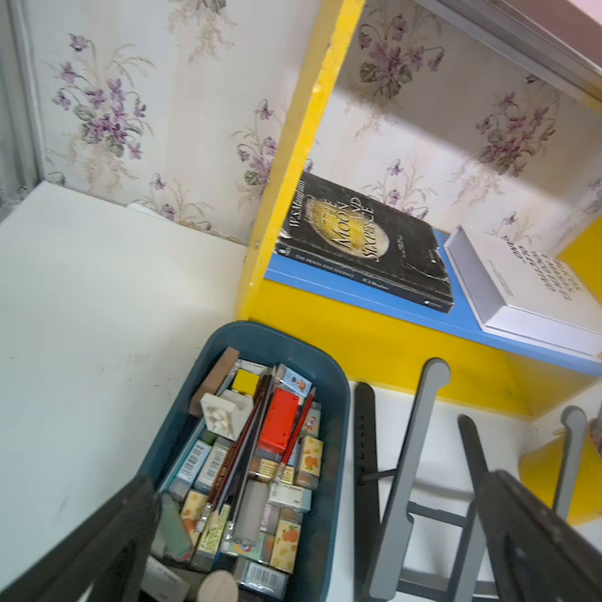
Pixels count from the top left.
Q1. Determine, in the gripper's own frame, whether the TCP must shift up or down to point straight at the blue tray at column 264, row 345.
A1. Down

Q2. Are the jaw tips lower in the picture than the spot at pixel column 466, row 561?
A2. No

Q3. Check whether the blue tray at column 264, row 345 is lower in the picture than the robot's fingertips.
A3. No

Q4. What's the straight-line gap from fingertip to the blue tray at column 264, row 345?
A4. Approx. 310mm

